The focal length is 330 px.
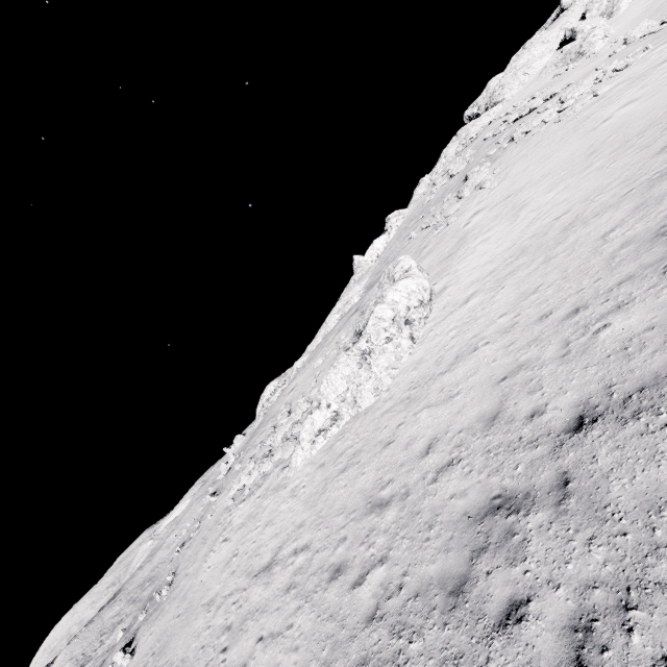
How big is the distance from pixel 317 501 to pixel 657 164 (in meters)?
17.9

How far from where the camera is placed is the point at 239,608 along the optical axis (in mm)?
11461

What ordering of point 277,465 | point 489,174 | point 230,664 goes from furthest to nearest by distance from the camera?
1. point 489,174
2. point 277,465
3. point 230,664

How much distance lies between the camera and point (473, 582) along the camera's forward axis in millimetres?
5855

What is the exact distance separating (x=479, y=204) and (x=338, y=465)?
66.3 ft

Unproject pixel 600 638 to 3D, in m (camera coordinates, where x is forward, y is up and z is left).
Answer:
(4.05, -3.71, -3.25)

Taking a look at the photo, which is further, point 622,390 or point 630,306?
point 630,306

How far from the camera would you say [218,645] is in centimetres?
1077

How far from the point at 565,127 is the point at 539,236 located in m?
13.8

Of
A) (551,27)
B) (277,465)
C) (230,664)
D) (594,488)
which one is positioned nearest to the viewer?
(594,488)

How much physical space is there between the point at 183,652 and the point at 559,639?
45.2 feet

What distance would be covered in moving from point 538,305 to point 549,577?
8532 millimetres

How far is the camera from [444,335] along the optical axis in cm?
1482

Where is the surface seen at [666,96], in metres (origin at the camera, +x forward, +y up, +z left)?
(16.20, 11.52, -16.18)

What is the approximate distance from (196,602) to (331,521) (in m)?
8.67

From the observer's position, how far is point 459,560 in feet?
21.1

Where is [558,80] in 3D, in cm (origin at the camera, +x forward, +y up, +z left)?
(4278, 3242, -2881)

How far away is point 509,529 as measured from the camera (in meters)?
6.09

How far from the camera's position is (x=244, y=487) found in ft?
65.1

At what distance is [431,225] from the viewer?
2786 centimetres

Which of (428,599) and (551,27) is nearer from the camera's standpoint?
(428,599)

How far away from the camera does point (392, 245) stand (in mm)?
36031
